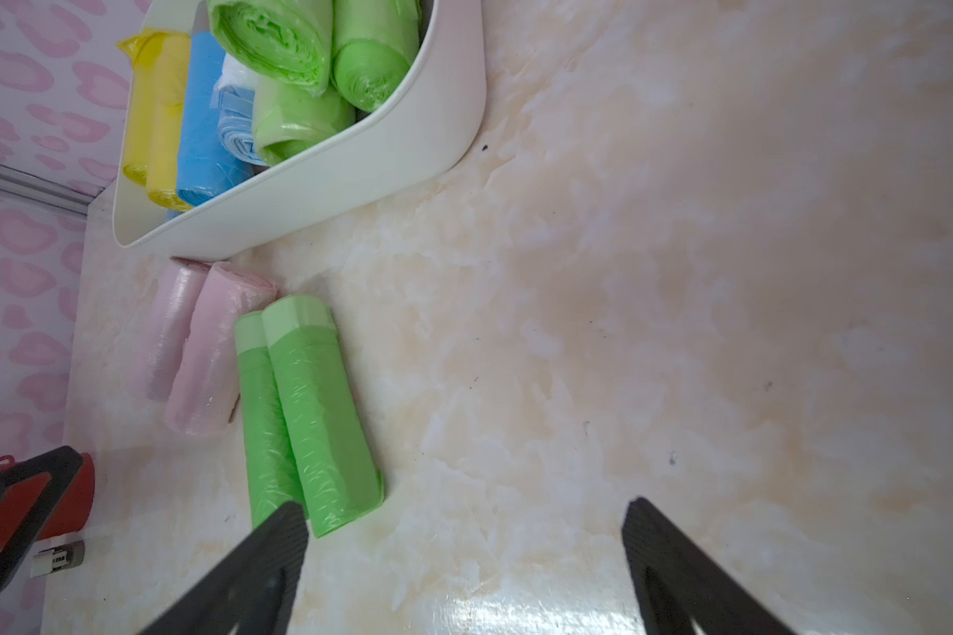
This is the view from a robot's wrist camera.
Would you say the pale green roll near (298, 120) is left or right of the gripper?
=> My answer: left.
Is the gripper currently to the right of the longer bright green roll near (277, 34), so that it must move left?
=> yes
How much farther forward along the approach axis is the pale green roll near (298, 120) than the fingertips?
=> Approx. 15.8 cm.
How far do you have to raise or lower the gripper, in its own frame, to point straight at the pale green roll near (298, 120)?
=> The gripper's vertical error to the pale green roll near (298, 120), expressed in its own frame, is 9.2 cm up.
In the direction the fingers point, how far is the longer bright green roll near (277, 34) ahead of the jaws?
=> 15.3 cm ahead.
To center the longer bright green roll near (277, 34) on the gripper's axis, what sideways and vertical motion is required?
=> Shift 9.2 cm to the left and 12.7 cm up.
